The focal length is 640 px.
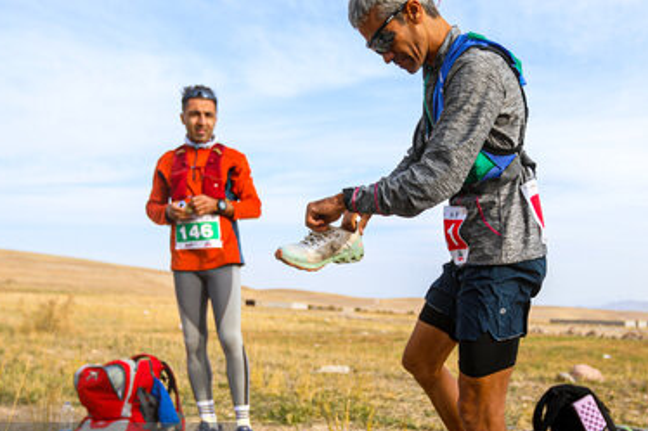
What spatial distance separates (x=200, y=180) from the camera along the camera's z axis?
5.03m

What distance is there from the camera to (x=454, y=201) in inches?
105

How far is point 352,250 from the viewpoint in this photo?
2.74 meters

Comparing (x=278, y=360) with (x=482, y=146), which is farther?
(x=278, y=360)

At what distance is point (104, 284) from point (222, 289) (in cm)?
7512

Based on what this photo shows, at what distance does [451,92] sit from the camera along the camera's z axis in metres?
2.44

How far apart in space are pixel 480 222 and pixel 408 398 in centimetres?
562

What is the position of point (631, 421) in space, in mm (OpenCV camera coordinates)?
(3283, 2198, 6435)

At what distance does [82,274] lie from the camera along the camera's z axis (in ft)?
269

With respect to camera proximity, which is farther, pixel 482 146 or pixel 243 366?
pixel 243 366

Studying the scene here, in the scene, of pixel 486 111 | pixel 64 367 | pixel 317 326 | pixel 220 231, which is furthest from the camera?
pixel 317 326

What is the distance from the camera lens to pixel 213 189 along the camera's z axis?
16.5ft

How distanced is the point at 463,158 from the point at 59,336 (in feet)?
46.8

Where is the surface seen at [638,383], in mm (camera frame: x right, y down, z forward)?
(4871, 2596, 9364)

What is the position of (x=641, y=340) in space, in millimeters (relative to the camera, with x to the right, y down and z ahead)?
(11877, 4636, 22670)

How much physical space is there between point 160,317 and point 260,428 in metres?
20.9

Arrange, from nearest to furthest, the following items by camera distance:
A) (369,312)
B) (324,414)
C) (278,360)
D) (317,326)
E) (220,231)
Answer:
(220,231) < (324,414) < (278,360) < (317,326) < (369,312)

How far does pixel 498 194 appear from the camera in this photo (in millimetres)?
2547

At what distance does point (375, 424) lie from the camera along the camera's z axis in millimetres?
6015

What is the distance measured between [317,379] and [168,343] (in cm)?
580

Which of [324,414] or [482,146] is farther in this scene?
[324,414]

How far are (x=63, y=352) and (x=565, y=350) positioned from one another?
469 inches

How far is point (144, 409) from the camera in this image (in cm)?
501
